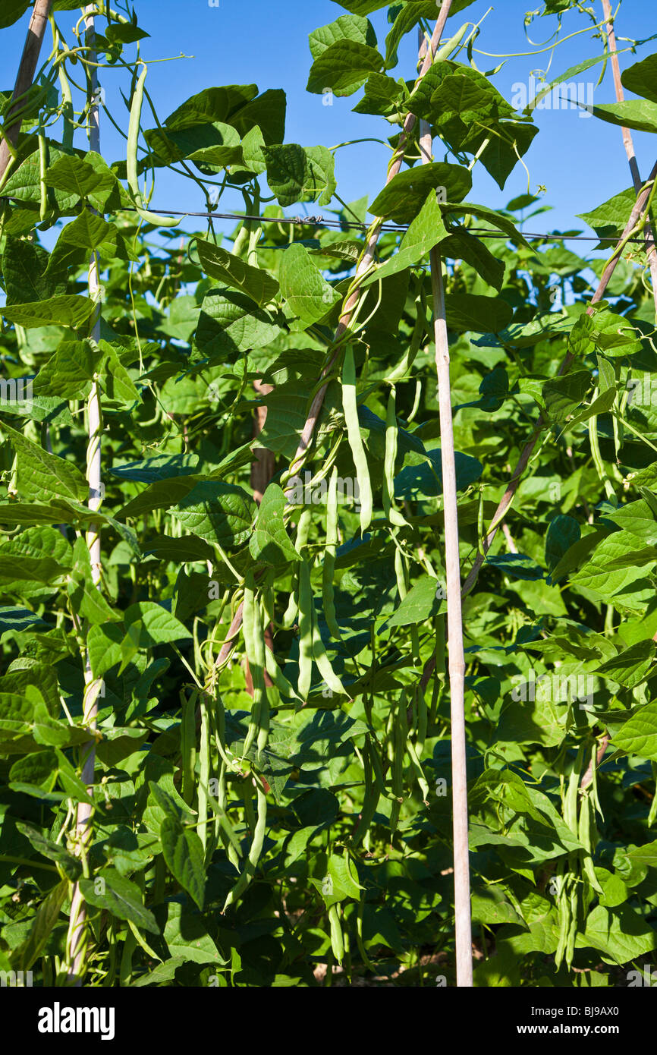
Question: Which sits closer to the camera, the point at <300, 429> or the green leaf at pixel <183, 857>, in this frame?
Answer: the green leaf at pixel <183, 857>

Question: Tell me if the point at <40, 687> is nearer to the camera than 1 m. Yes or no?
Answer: no

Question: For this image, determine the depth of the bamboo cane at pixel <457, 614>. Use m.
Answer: about 1.787 m

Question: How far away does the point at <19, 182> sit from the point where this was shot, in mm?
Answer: about 1997 mm

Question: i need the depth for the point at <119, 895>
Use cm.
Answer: about 170.2 cm

